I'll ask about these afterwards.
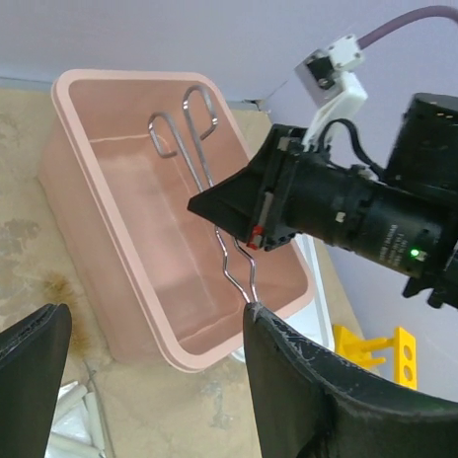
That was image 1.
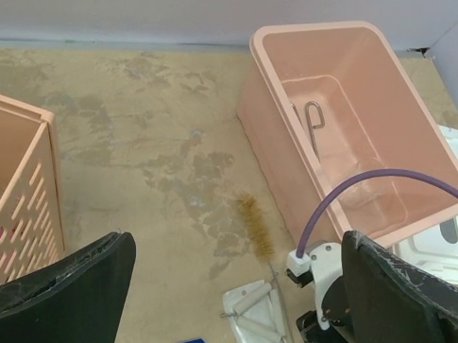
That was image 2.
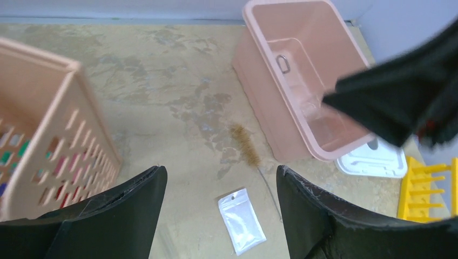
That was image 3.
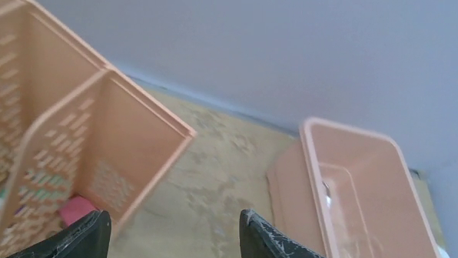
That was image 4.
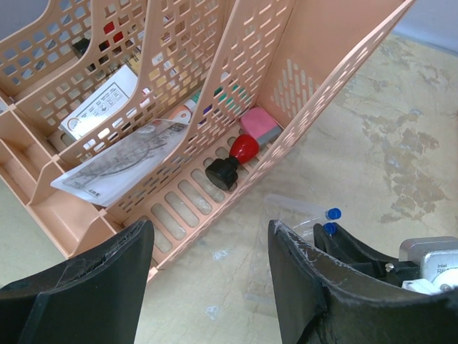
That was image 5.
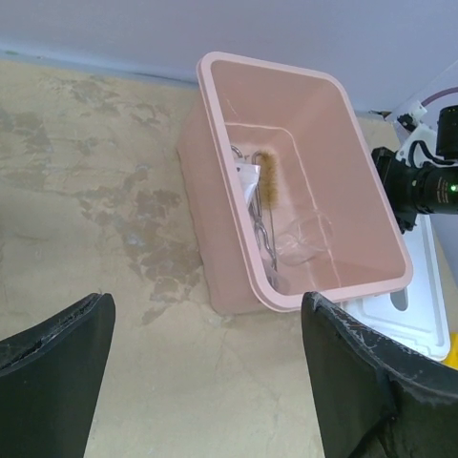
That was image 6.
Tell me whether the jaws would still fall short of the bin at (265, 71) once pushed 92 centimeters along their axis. No
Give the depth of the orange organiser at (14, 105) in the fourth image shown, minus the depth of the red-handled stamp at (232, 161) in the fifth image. -8.1 centimeters
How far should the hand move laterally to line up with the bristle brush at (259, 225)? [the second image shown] Right: 1.1 centimeters
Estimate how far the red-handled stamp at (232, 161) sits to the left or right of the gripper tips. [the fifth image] Right: 1.7 centimeters
